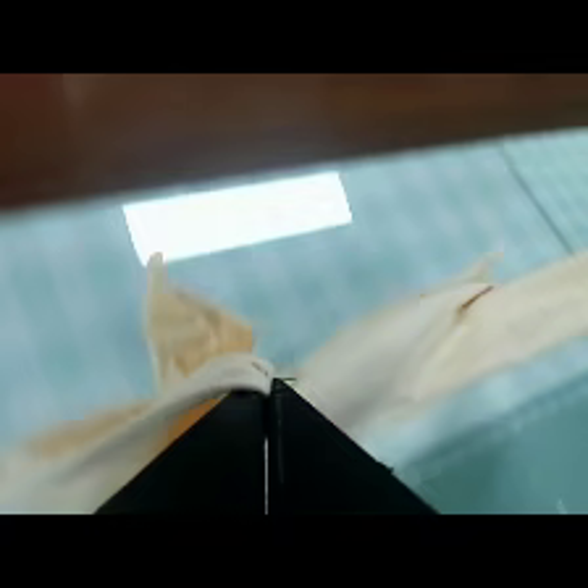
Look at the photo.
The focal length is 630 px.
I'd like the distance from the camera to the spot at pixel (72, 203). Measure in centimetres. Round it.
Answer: about 73 cm
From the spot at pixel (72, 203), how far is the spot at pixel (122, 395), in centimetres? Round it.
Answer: about 24 cm
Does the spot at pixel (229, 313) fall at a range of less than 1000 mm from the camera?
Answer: yes
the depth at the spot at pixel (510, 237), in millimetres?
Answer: about 933 mm
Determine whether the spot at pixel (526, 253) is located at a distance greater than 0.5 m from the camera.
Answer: yes
